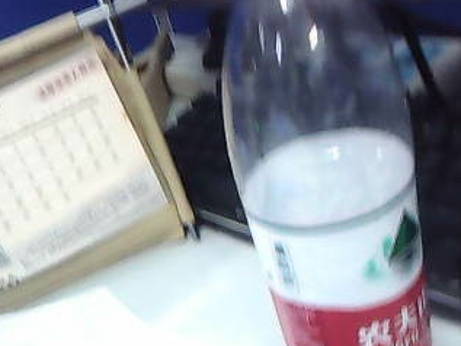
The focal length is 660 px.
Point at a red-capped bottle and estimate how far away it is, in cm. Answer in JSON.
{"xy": [314, 103], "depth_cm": 20.1}
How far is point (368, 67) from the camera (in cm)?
20.2
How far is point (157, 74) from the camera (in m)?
0.620
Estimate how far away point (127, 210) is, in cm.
44.4
